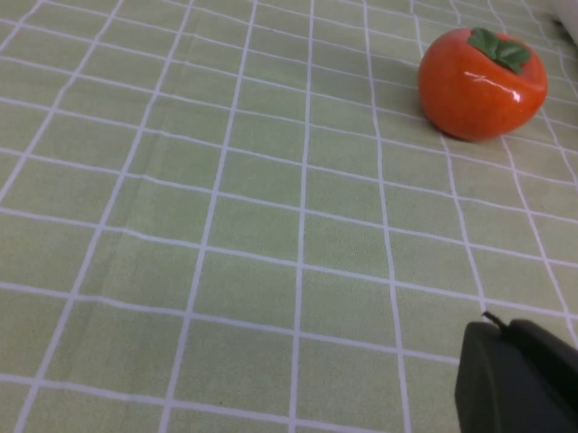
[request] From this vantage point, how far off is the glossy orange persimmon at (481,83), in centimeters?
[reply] 33 centimeters
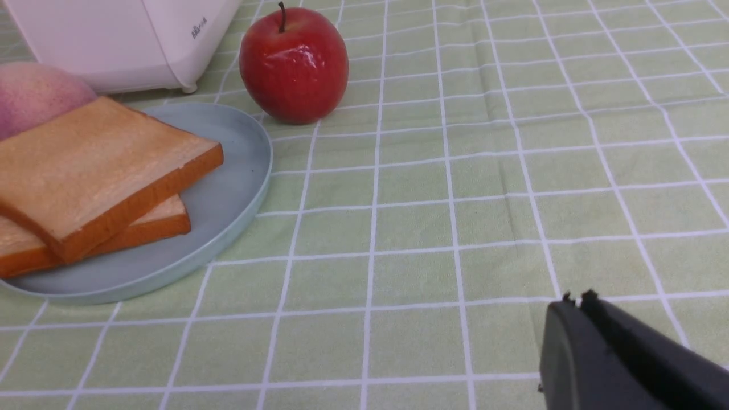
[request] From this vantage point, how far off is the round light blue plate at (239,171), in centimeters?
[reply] 36 centimeters
